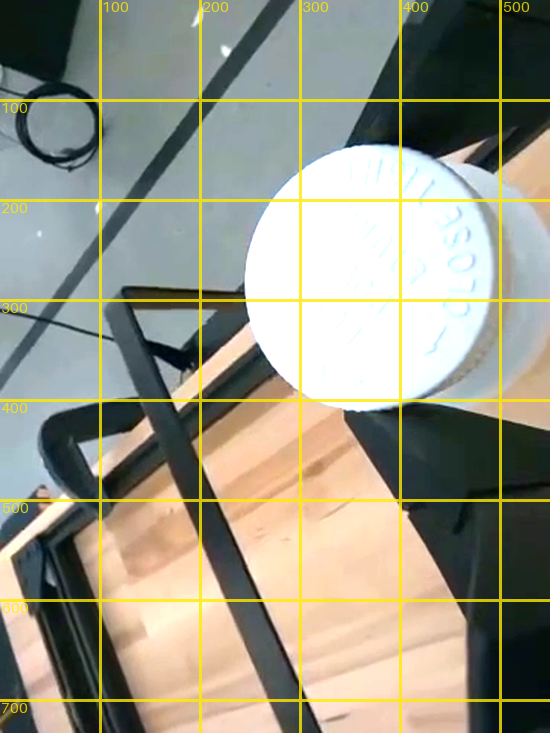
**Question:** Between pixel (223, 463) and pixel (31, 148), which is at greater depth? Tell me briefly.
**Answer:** That would be pixel (31, 148).

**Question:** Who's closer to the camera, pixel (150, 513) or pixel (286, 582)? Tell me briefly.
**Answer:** Pixel (286, 582) sits closer.

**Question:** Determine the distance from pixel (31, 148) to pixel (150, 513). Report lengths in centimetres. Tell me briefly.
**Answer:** I'd say 161.1 cm.

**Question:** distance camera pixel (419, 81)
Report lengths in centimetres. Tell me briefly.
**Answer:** That's 7.0 cm.

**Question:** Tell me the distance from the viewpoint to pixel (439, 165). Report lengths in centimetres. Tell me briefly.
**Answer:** Its depth is about 8.4 cm.

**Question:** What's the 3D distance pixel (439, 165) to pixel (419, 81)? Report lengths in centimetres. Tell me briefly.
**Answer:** 1.7 cm or so.

